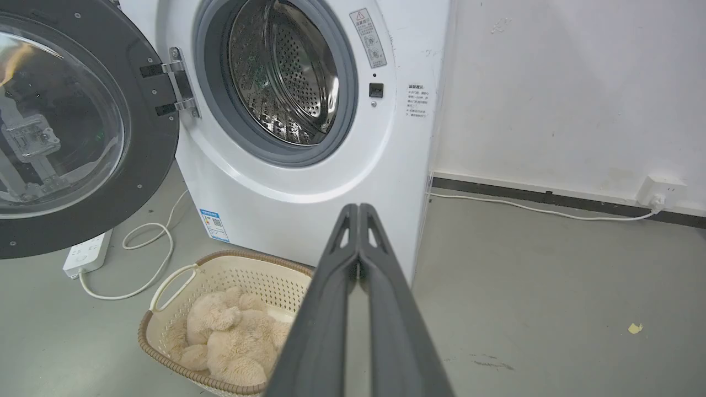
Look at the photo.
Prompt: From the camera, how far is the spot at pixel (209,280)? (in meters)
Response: 0.588 meters.

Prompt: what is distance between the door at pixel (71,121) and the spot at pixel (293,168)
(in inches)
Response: 14.2 inches.

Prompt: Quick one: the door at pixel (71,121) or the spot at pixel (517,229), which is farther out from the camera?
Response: The spot at pixel (517,229).

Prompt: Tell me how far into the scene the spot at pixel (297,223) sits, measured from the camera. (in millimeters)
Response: 630 millimeters.

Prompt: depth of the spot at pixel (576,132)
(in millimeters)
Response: 791 millimeters.

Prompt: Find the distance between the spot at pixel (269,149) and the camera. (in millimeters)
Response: 584 millimeters.

